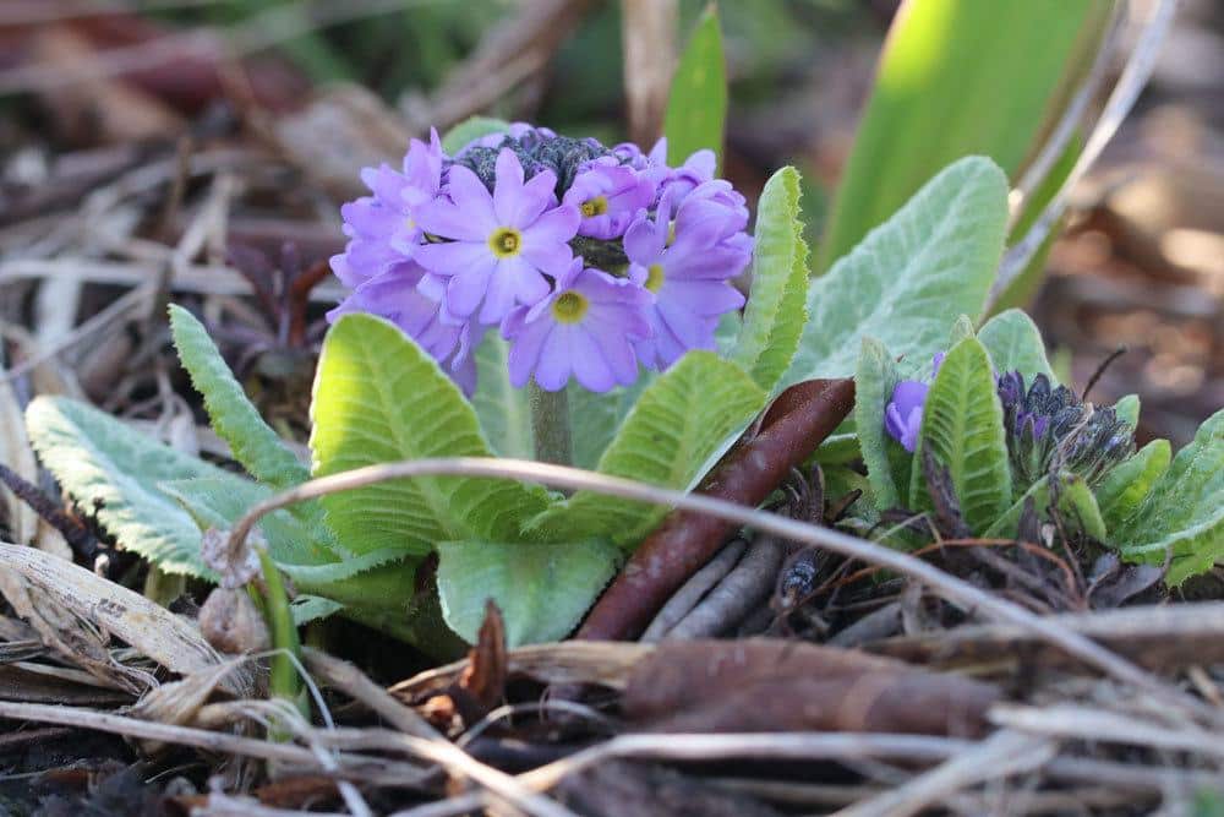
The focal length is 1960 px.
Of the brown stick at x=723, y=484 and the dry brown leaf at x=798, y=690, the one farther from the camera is the brown stick.
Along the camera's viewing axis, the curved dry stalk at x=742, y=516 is 23.5 cm out.
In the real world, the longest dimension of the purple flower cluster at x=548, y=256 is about 5.9 cm.
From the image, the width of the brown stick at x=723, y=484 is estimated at 0.8 cm.
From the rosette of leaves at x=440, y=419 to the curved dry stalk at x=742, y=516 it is 5.4 cm.
